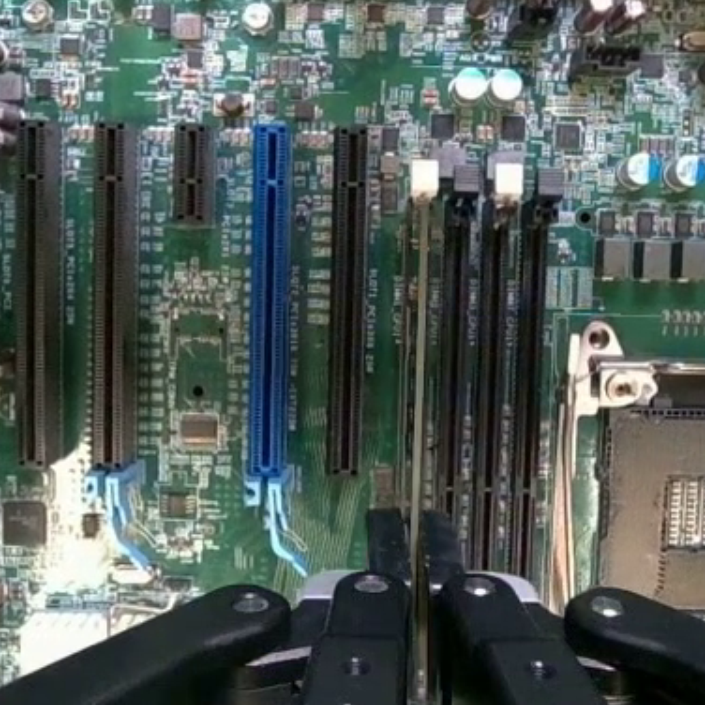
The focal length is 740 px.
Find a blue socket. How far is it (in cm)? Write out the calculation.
Location: (270, 297)
Edges: (267, 479), (273, 124)
Apparent size = √((273 - 267)² + (479 - 124)²) = 355 px
Actual size ≈ 8.9 cm
Distance from the camera = focal length · actual size / apparent size = 740 · 8.9 / 355 = 18.6 cm
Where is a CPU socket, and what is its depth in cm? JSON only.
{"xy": [698, 505], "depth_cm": 19.9}
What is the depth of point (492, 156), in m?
0.189
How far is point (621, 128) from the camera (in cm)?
19.4
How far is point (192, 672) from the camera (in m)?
0.089
